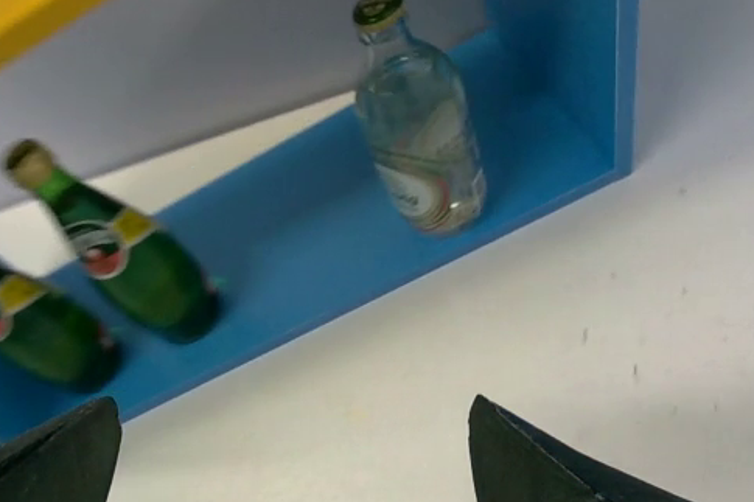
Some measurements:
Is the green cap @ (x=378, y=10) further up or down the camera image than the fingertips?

Up.

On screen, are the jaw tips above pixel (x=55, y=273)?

No.

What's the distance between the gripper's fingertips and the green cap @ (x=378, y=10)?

Around 25.5 centimetres.

